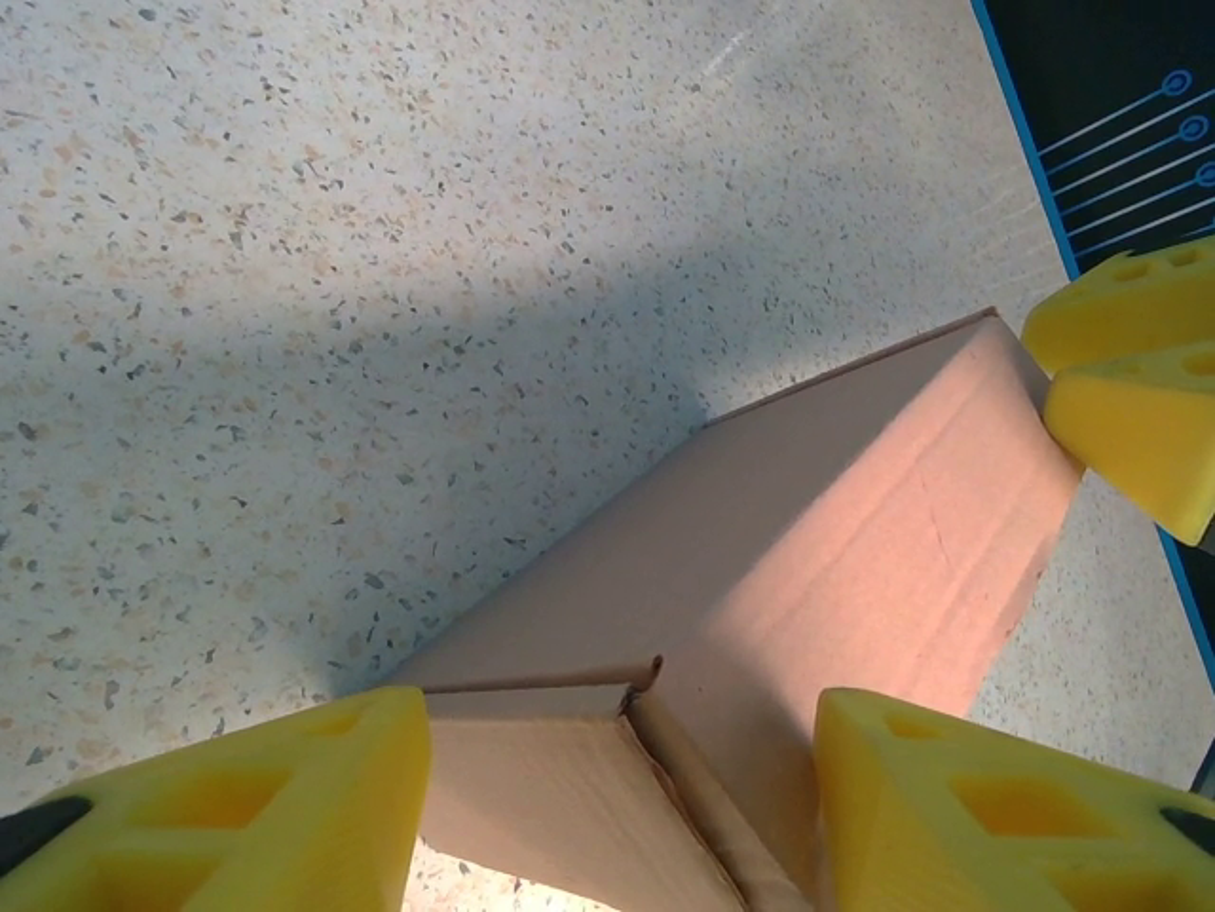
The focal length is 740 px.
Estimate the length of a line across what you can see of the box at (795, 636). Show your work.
Real span ≈ 14.7 cm
Endpoints: (500, 869), (1048, 438)
Span in pixels = sqrt((1048 - 500)^2 + (869 - 438)^2) = 697 px
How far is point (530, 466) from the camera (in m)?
0.208
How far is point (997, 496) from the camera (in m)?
0.147
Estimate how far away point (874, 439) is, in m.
0.131
